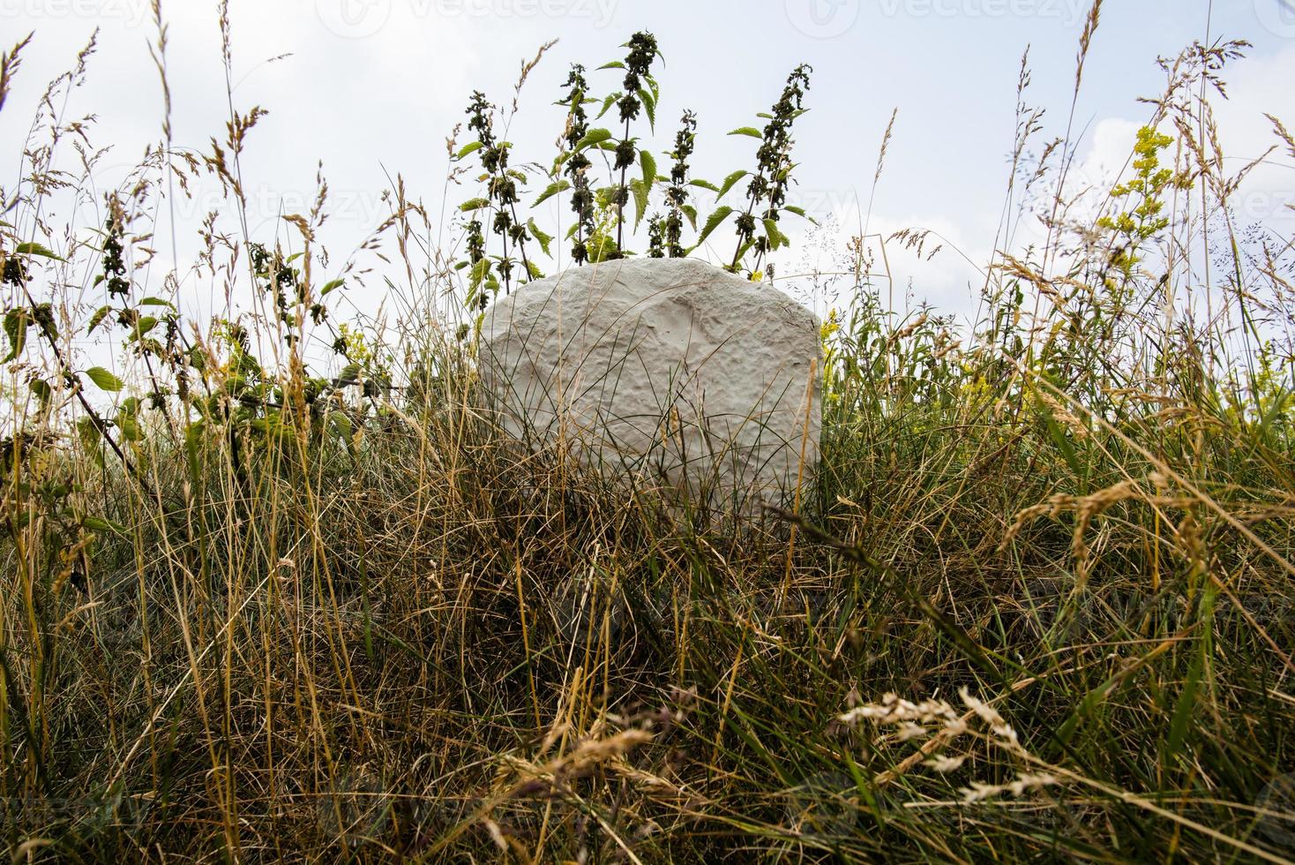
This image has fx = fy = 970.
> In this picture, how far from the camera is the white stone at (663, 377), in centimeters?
I'd say 136.5 cm.
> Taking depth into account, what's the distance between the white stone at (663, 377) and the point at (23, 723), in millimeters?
approx 836 mm
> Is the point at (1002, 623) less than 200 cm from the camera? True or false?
True.
